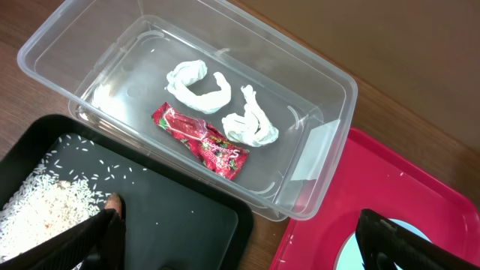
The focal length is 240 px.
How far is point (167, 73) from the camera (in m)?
0.35
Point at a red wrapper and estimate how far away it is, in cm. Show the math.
Location: (222, 157)
Opposite edges: (157, 110), (241, 168)
Apparent span = sqrt((241 - 157)^2 + (168 - 110)^2) = 102 px
Actual span ≈ 13.5 cm
Distance = focal length * actual span / apparent span = 240 * 13.5 / 102 = 31.8 cm
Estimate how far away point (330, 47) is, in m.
0.41
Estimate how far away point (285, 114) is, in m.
0.37
